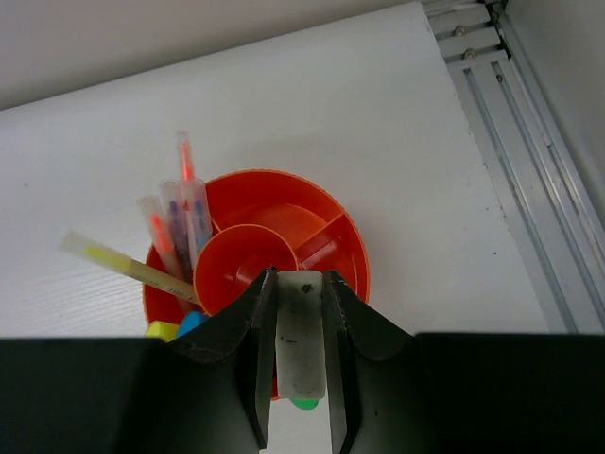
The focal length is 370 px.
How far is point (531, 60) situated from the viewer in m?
0.387

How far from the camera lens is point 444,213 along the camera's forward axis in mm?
334

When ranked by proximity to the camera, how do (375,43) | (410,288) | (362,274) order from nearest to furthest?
(362,274)
(410,288)
(375,43)

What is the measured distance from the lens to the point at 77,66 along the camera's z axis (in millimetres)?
366

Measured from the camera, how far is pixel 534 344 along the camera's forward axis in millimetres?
34

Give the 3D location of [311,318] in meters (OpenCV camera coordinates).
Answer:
(0.004, 0.034, 0.136)

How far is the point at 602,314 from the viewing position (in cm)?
32.3

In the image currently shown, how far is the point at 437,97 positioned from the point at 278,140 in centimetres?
15.9

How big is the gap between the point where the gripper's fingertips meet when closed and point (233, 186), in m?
0.143

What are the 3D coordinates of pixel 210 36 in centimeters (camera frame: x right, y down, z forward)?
(-9.0, -19.0, 37.3)

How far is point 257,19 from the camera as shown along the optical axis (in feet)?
1.206

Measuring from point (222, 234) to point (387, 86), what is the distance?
0.789 feet

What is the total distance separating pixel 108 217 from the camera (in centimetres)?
35.5

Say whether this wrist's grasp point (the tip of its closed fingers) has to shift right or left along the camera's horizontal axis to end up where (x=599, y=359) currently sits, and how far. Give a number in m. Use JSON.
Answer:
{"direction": "right", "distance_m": 0.027}

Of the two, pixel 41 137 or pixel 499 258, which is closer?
pixel 499 258

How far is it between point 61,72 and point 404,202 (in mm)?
359

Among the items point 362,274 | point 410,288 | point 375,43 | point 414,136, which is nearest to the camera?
point 362,274

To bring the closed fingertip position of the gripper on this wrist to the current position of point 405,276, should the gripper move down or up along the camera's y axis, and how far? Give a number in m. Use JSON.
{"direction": "down", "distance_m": 0.024}

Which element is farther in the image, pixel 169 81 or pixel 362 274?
pixel 169 81

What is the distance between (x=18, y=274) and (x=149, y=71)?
0.238m

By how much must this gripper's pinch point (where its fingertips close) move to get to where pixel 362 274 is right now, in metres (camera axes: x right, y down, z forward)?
(0.041, 0.011, 0.093)

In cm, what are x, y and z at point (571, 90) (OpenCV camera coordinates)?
(26.9, -13.3, 36.4)

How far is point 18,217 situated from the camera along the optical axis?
361 mm

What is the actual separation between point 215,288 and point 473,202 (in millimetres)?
239

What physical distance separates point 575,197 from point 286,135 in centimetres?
28.2

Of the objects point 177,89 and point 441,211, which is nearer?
point 441,211

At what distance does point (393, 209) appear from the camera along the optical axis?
338 millimetres
